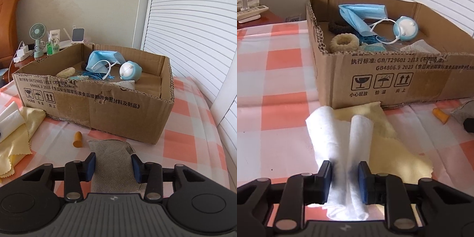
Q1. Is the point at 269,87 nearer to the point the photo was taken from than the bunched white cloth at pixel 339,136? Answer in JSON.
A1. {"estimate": false}

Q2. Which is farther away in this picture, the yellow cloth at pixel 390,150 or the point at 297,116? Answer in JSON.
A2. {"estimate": "point at 297,116"}

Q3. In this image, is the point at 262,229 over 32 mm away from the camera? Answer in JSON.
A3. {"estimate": true}

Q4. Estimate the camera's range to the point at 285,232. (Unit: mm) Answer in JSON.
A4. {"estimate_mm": 55}

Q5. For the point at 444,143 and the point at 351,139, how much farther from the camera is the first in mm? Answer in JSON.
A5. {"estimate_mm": 57}

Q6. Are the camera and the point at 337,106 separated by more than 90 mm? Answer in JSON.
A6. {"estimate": true}

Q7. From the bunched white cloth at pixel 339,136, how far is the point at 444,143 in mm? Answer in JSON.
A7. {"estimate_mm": 133}

